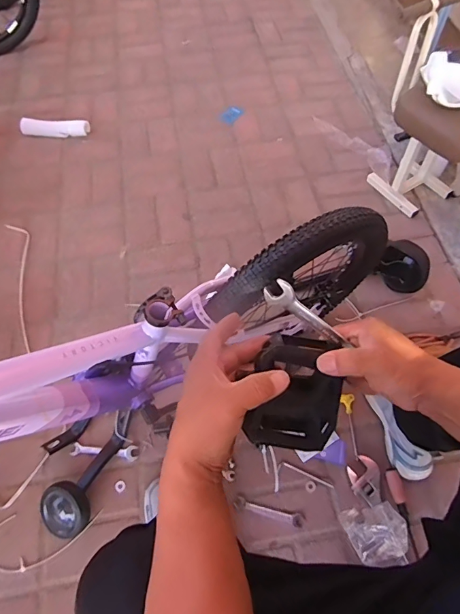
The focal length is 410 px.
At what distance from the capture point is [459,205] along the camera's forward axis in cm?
125.0

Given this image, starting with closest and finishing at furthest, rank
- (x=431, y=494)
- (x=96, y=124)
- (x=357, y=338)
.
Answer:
(x=357, y=338) → (x=431, y=494) → (x=96, y=124)

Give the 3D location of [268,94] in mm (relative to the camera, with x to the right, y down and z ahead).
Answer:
(142, -785, 1527)

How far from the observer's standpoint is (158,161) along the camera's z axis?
4.490 ft

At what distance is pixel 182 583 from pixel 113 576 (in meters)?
0.144

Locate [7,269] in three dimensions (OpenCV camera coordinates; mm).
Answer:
(-629, -107, 1170)

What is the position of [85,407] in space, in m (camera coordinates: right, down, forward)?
(-0.214, 0.149, 0.613)

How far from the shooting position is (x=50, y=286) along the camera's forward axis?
115.9cm

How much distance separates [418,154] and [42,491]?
139.4 cm

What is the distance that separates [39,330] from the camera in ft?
3.525

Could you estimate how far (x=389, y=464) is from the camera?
883 mm

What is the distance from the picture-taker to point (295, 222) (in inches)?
48.57

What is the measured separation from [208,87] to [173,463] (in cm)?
151.5

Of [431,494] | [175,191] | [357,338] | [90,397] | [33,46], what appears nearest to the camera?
[357,338]

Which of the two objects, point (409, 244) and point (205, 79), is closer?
point (409, 244)

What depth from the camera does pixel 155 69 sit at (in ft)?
5.104

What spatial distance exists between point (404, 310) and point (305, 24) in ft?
4.632

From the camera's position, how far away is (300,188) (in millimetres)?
1311

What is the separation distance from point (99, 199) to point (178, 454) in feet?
3.635

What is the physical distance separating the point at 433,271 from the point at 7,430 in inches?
42.35

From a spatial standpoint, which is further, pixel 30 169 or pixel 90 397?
pixel 30 169

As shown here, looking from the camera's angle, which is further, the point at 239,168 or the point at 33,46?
the point at 33,46

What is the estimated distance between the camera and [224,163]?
1.373m
